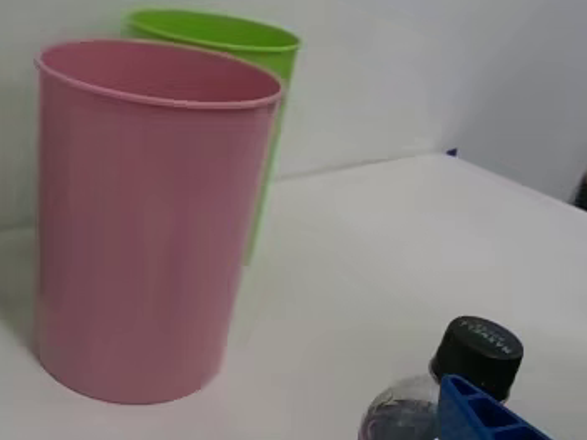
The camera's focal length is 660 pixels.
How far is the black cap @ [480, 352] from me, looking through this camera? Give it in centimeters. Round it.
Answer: Roughly 25 cm from the viewpoint.
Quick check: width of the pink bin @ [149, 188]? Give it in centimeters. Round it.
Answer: Probably around 14 cm.
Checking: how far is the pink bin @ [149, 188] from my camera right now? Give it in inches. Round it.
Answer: Roughly 15 in.
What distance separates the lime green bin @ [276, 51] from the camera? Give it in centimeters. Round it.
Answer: I'd estimate 56 cm.
